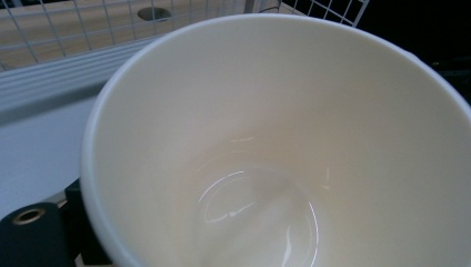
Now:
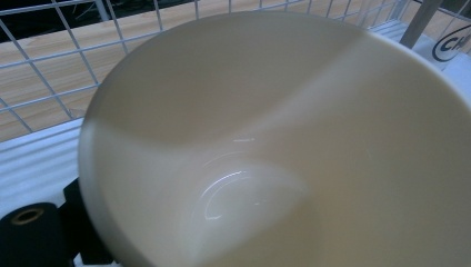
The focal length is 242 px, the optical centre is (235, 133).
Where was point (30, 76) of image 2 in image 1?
out of view
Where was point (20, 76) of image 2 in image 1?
out of view
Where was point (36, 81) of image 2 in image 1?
out of view
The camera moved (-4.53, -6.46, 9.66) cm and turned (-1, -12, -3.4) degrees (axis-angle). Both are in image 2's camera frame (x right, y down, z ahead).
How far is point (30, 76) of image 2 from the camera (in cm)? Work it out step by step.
In image 1: out of view, so can't triangulate
Depth: about 21.5 cm
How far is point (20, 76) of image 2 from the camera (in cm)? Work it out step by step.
In image 1: out of view, so can't triangulate
Depth: about 21.5 cm
